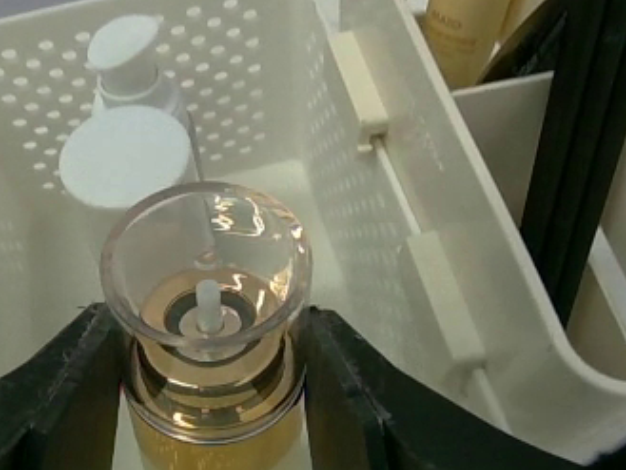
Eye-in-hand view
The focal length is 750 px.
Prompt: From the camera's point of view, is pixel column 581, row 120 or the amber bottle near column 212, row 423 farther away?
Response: pixel column 581, row 120

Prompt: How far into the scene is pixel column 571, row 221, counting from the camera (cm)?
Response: 17 centimeters

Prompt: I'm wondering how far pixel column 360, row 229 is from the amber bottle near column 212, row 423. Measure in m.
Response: 0.11 meters

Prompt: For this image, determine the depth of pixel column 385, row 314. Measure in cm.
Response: 22 centimeters

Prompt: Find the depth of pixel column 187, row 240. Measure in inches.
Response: 5 inches

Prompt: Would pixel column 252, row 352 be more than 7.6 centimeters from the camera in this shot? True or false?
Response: true

